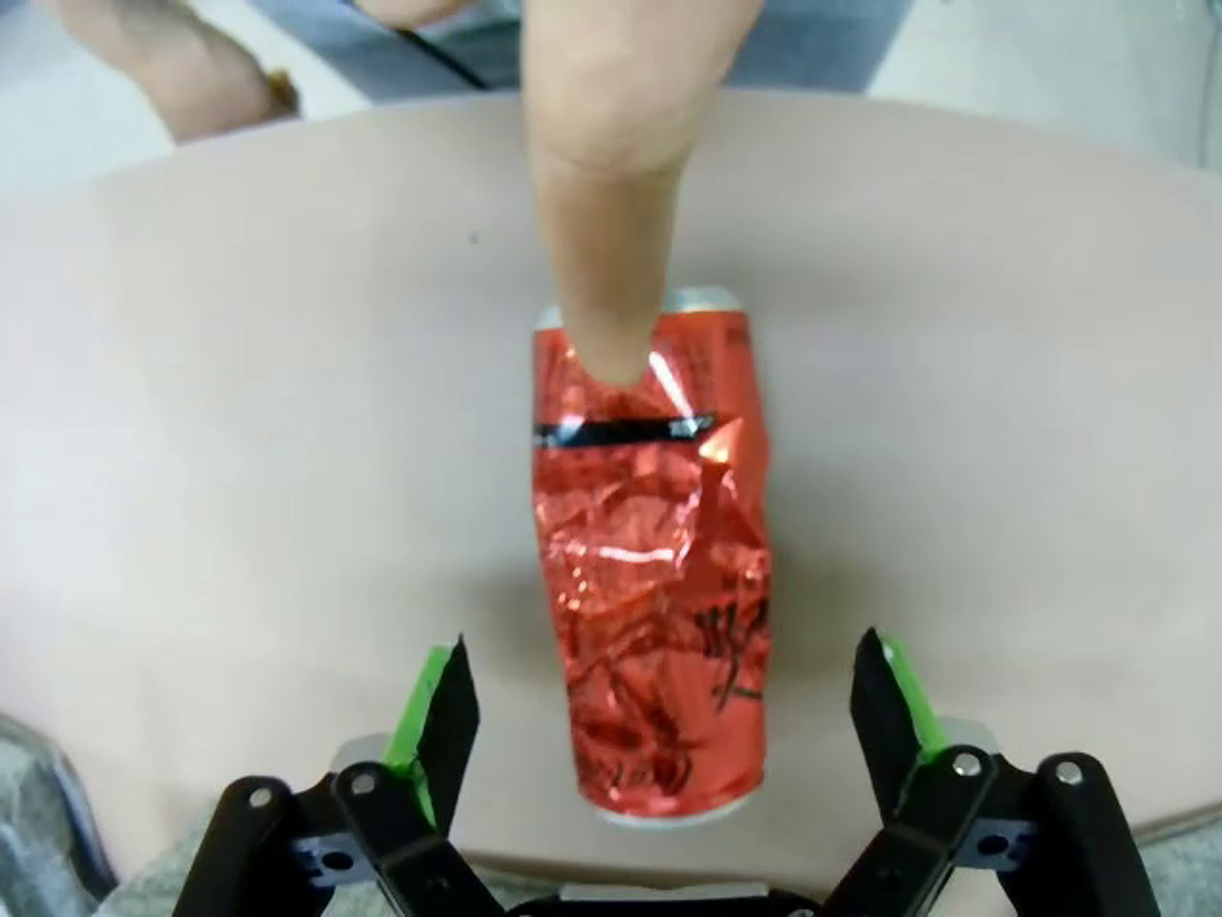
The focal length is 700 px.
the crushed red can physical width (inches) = 2
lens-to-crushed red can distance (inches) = 6
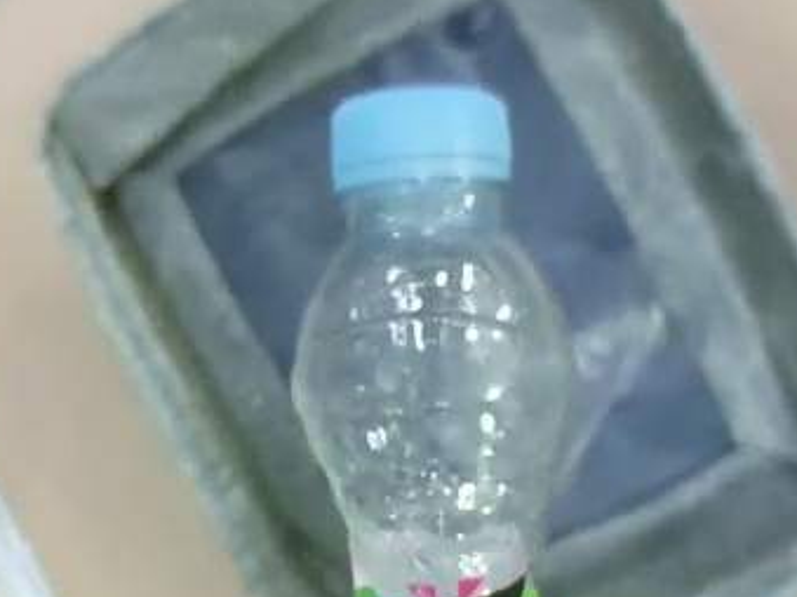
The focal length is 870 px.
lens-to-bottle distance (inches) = 5
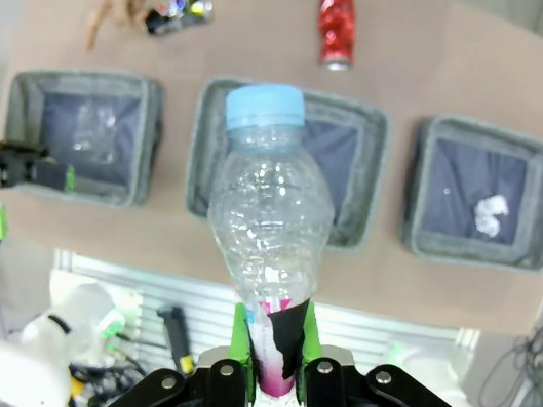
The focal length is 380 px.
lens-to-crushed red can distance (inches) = 20
